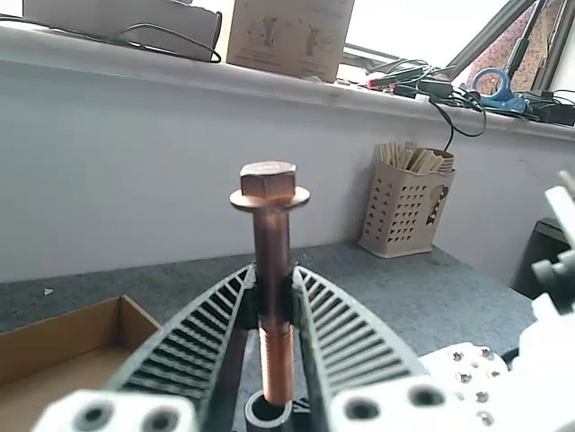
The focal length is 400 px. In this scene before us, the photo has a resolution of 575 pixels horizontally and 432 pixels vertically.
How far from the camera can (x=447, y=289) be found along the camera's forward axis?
0.651 m

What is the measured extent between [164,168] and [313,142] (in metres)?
0.230

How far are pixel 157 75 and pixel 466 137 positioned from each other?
0.645 m

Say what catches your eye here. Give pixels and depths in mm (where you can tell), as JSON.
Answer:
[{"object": "copper bolt", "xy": [270, 270], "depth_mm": 120}, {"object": "black sleeve", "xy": [268, 414]}]

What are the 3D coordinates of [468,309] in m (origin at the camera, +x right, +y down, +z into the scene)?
(0.269, 0.138, 0.603)

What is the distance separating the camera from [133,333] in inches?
14.93

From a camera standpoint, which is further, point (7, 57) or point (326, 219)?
point (326, 219)

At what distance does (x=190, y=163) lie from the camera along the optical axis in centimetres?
52.3

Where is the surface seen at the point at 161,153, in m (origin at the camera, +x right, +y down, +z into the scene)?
(-0.154, -0.076, 0.497)

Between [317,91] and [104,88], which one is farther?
[317,91]

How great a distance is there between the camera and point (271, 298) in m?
0.123

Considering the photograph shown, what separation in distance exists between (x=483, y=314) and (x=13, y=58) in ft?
2.121

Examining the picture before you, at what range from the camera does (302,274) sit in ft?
0.413

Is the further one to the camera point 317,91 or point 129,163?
point 317,91

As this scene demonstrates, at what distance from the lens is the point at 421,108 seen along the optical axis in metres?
0.708

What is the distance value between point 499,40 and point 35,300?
43.60 inches

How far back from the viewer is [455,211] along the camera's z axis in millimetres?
918

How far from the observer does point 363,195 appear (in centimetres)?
73.0
